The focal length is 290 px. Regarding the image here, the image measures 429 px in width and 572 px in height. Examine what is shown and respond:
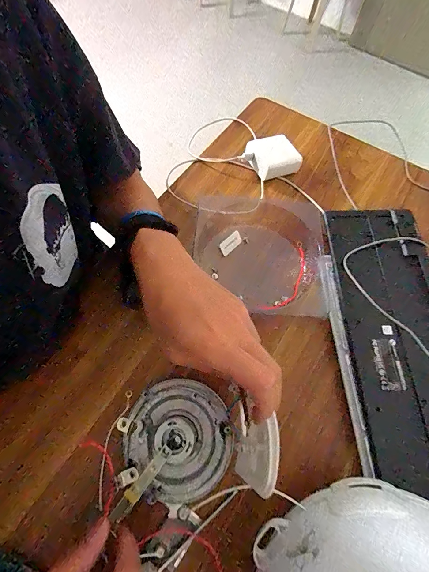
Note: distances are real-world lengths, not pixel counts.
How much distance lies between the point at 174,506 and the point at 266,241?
32.7 cm

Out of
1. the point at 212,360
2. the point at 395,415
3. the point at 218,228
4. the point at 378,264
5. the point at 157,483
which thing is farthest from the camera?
the point at 218,228

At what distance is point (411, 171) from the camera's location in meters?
0.473

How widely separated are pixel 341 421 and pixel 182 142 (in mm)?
516

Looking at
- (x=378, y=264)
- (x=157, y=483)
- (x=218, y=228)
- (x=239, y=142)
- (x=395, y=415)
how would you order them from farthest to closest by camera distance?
(x=239, y=142), (x=218, y=228), (x=378, y=264), (x=395, y=415), (x=157, y=483)

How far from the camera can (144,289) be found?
0.255 meters

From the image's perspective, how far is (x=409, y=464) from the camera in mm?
288

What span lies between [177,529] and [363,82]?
0.589m

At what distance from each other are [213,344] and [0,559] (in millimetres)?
288

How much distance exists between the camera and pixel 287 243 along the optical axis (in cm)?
40.5

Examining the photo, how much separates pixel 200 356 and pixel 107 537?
14.0cm

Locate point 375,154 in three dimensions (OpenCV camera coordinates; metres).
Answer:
(0.273, -0.223, 0.487)

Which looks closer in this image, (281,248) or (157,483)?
(157,483)

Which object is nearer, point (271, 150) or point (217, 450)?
point (217, 450)

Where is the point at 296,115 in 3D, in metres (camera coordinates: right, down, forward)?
(0.151, -0.313, 0.528)

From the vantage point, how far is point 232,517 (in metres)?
0.272

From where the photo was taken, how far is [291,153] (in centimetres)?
44.6

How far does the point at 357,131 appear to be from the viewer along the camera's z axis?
536mm

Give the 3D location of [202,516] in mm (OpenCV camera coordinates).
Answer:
(-12, 222, 276)

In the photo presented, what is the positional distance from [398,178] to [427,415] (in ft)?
1.210

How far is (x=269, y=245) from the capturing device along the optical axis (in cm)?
40.6

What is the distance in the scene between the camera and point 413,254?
37.7 cm
